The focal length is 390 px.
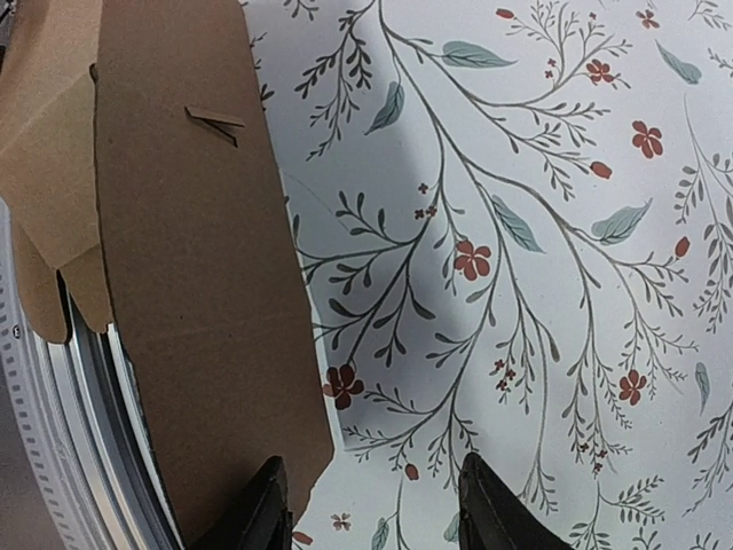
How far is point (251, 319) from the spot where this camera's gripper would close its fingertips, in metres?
0.055

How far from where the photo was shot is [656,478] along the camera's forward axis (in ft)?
0.416

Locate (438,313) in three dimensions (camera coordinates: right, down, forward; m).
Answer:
(0.027, 0.016, 0.150)

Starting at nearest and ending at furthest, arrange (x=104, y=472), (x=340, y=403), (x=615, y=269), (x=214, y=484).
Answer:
(x=214, y=484)
(x=615, y=269)
(x=340, y=403)
(x=104, y=472)

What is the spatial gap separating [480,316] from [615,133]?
0.320 feet

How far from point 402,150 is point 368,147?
15 millimetres

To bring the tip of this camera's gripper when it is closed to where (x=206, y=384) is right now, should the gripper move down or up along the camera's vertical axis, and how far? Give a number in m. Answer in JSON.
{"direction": "up", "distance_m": 0.027}

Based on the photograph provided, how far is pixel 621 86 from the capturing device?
5.24 inches

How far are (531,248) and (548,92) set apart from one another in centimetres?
6.7

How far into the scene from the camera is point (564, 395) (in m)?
0.139

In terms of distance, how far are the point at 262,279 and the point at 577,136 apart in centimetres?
13.4

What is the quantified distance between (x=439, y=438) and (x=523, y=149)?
122 mm

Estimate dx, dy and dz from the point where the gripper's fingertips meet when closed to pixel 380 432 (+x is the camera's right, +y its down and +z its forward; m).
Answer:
(0.004, 0.014, 0.061)

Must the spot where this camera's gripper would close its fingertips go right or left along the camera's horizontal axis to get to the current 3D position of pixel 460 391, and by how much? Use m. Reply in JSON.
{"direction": "right", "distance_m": 0.036}

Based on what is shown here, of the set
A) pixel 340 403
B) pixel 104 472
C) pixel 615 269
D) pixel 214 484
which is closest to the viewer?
pixel 214 484

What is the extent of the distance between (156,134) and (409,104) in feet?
0.350

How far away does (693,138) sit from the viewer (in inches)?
4.94

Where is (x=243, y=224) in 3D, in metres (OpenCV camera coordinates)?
(-0.039, -0.015, 0.117)

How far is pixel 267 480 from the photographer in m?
0.078

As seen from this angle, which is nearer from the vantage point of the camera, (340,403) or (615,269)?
(615,269)

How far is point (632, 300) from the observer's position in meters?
0.133

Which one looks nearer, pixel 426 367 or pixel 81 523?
pixel 426 367

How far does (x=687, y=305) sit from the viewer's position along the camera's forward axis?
0.127 m

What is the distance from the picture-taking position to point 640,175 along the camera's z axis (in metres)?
0.132

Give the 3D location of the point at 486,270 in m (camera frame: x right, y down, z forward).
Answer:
(0.045, -0.001, 0.147)

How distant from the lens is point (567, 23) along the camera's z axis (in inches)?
5.43
